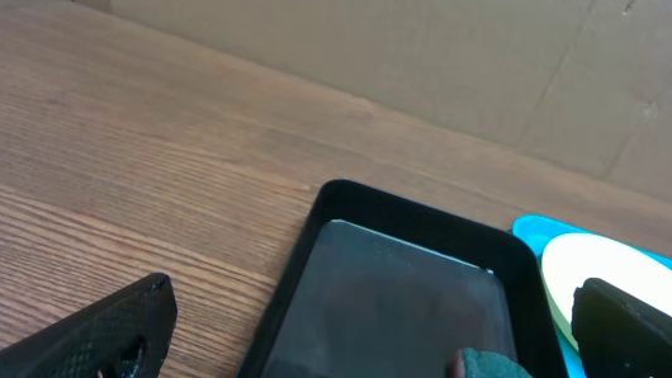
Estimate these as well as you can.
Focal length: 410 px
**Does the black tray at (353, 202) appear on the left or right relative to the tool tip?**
left

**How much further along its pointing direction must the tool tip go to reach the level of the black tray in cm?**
23.2

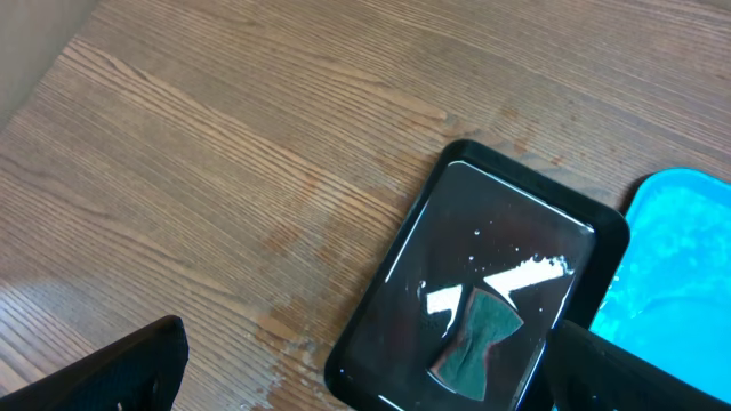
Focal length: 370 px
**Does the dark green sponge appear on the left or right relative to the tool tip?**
right

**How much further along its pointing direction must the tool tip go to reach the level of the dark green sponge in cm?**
20.6

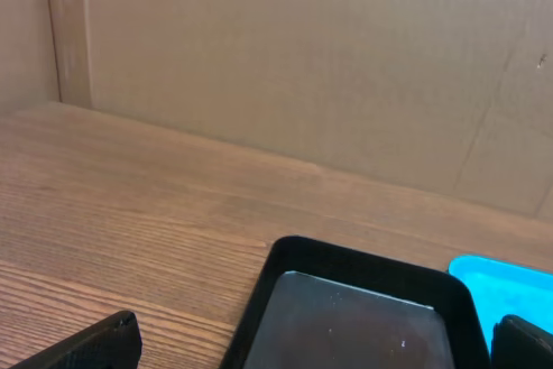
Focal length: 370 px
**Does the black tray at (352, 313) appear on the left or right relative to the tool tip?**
right

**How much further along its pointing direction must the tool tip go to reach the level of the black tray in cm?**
18.8

